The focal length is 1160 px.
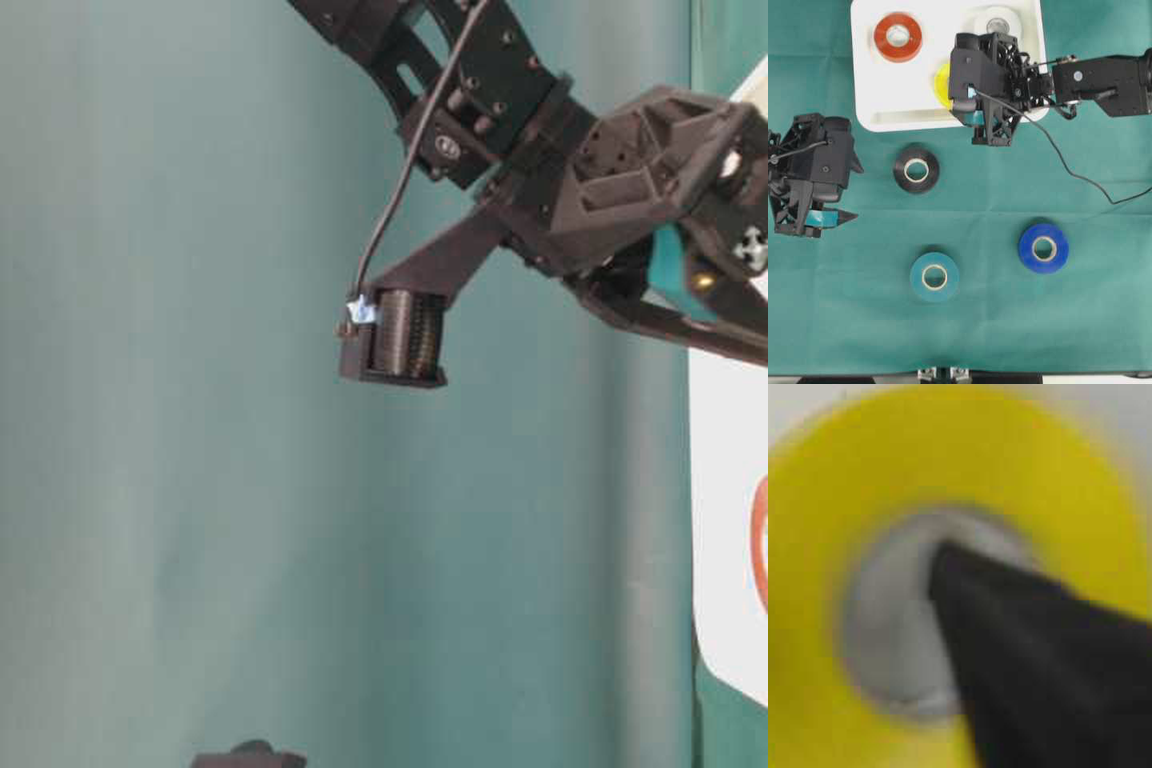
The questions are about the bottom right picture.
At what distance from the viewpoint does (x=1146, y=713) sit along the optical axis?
9.3 centimetres

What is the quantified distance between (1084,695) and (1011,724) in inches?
1.20

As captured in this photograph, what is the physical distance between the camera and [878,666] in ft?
0.657

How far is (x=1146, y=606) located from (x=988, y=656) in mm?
78

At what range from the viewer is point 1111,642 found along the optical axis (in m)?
0.111

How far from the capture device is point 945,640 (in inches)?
6.03

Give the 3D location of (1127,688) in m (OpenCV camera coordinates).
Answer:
(0.014, 0.009, 0.098)

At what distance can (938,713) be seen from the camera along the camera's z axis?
0.194 meters

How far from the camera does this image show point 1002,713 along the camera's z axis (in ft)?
0.427

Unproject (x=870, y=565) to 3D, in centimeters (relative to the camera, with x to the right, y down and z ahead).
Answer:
(-1.5, -0.2, 20.0)

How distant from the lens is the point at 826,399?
8.16 inches

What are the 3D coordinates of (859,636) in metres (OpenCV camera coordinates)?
(-0.017, 0.010, 0.200)

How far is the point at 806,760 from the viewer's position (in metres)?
0.184

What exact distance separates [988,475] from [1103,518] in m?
0.021

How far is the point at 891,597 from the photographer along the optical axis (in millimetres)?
202
